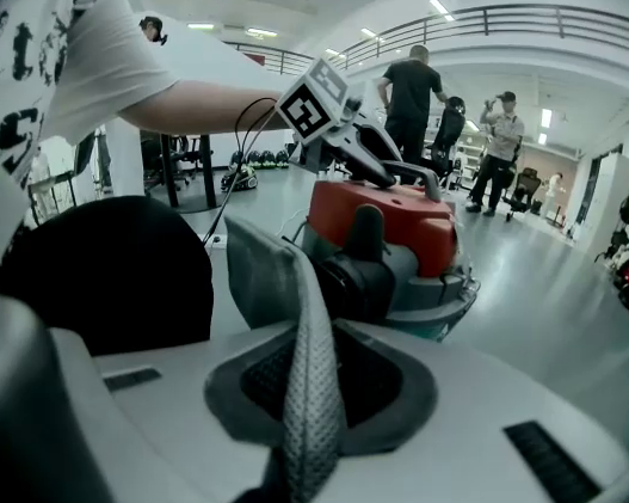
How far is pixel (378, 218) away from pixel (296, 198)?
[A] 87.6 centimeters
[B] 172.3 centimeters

B

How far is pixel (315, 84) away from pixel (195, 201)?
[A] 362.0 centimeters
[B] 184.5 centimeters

B

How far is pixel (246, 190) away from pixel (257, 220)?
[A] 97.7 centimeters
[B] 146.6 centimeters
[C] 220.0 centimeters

A

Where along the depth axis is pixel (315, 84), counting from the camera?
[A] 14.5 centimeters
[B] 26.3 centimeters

A

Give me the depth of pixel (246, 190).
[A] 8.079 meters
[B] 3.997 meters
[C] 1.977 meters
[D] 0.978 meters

C

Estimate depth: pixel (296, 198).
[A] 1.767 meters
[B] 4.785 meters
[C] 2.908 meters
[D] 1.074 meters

A

